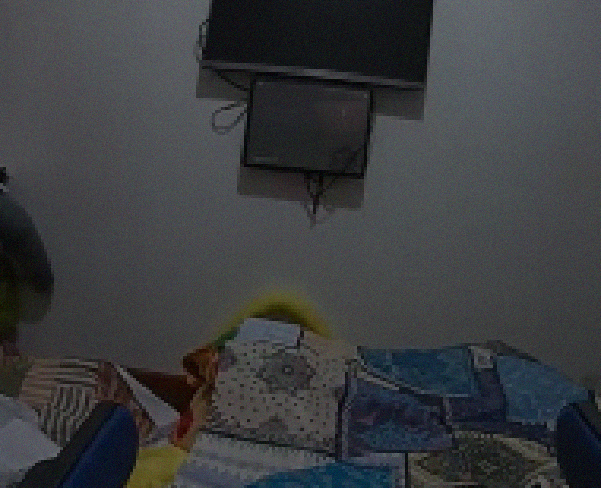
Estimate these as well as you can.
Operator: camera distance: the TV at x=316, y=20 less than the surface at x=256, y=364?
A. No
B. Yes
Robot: A. No
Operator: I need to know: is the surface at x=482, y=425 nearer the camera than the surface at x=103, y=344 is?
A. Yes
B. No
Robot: A. Yes
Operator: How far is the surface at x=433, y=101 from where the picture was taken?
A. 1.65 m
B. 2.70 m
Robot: A. 1.65 m
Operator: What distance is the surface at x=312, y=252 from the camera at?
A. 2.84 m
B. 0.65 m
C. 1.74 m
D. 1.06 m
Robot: C. 1.74 m
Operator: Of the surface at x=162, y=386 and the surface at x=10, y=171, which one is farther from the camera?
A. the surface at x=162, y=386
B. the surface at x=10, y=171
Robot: B. the surface at x=10, y=171
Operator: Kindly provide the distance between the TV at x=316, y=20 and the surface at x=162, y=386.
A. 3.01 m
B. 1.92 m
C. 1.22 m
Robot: C. 1.22 m
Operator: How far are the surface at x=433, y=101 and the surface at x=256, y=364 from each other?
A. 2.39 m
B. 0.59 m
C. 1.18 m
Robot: C. 1.18 m
